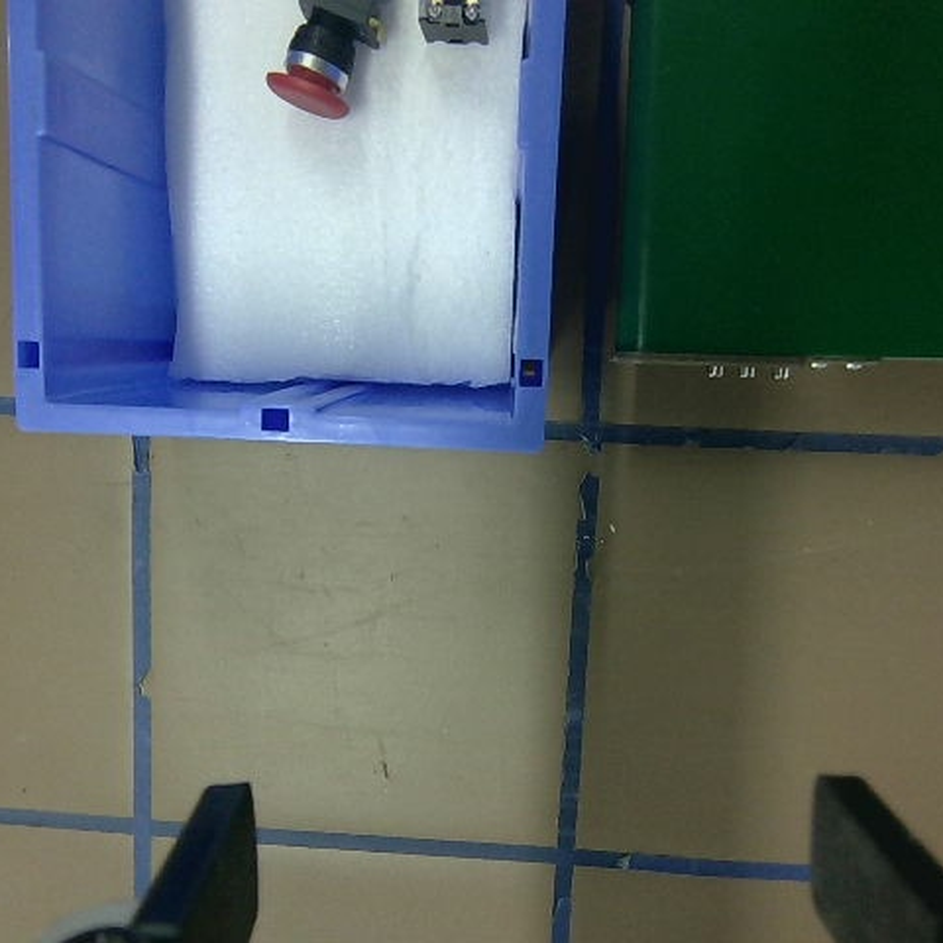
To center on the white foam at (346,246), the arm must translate left.
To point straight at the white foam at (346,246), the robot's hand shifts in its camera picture up.
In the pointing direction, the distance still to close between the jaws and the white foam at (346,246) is 11 in.
